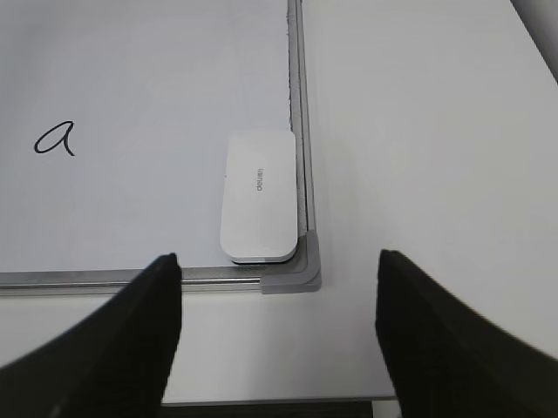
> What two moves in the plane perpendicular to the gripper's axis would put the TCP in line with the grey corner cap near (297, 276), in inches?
0.7 in to the right, 4.7 in down
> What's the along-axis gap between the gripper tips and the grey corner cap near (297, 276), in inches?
6.7 in
